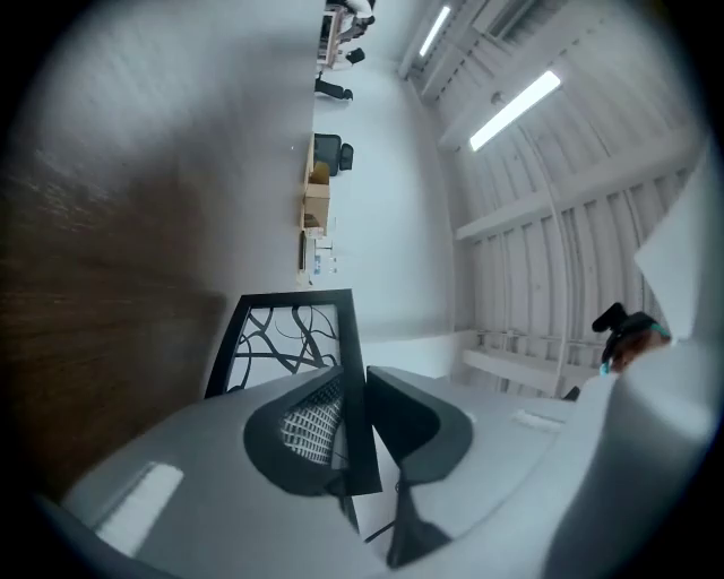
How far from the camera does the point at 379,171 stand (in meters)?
1.82

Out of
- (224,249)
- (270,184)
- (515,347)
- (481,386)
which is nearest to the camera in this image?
(224,249)

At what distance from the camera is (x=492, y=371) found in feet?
4.28

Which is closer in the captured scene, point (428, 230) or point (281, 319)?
point (281, 319)

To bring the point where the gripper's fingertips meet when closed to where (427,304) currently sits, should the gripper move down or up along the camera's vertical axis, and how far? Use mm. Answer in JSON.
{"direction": "down", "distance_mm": 128}

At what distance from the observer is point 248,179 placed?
0.481 ft

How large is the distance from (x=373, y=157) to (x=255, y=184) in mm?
2255

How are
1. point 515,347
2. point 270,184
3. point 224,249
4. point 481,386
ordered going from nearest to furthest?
point 224,249
point 270,184
point 515,347
point 481,386

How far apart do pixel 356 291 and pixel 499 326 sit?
164.2 centimetres

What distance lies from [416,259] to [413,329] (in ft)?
2.55

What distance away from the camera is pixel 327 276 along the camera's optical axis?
1646 millimetres

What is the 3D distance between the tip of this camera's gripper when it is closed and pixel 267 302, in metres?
0.10

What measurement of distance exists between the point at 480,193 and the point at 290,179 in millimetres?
2356

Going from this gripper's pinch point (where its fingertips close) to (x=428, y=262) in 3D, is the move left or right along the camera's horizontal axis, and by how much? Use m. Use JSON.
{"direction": "right", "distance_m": 0.772}

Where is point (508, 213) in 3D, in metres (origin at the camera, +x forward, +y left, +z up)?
(1.238, -1.400, 0.713)

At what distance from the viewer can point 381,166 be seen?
1832 millimetres

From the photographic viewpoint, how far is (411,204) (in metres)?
1.87

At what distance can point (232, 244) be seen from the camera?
0.440 feet

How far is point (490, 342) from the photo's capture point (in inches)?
65.76

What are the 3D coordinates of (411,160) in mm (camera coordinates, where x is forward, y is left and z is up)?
(1922, -685, 1720)

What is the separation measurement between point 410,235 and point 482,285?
1.09 metres

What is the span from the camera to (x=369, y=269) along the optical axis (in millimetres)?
1732

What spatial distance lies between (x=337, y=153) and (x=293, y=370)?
7.013 ft

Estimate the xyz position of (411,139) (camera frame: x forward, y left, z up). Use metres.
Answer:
(1.957, -0.741, 2.155)

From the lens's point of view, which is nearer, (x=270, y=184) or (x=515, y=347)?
(x=270, y=184)

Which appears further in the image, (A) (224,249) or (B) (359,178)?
(B) (359,178)

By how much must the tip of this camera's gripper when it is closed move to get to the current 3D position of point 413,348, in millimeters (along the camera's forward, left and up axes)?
(1492, -522, -544)
